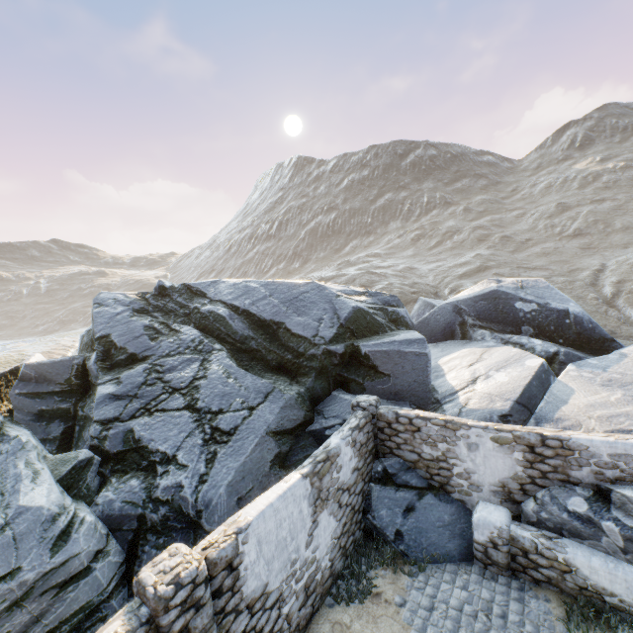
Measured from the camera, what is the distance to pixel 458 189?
74.4m

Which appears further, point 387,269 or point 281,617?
point 387,269

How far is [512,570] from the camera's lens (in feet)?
22.6

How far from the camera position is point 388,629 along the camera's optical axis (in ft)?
20.1

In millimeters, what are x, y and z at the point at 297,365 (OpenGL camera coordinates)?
(-701, -1779, -11500)

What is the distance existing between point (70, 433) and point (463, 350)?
16.8 meters

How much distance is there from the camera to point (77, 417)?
12672 mm

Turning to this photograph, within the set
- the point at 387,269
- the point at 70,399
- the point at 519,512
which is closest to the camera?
the point at 519,512

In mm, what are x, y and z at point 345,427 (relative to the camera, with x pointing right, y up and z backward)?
(748, -2854, -8117)

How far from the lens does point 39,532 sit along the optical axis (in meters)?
6.26

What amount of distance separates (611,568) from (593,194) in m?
66.8

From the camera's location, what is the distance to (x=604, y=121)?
7538 centimetres

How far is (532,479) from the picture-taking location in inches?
280

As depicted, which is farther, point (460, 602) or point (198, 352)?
point (198, 352)

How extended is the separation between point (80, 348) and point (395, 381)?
635 inches

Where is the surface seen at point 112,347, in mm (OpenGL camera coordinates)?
(-7769, -1185, -12039)

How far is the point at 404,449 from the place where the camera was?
28.0 feet

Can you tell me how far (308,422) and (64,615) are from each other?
6582 millimetres

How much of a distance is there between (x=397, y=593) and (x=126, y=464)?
746 cm

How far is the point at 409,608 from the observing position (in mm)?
6445

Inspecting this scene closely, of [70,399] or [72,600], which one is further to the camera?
[70,399]

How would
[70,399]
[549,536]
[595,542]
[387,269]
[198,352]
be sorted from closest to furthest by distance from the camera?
[595,542] < [549,536] < [198,352] < [70,399] < [387,269]

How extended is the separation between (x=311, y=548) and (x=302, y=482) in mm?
1455
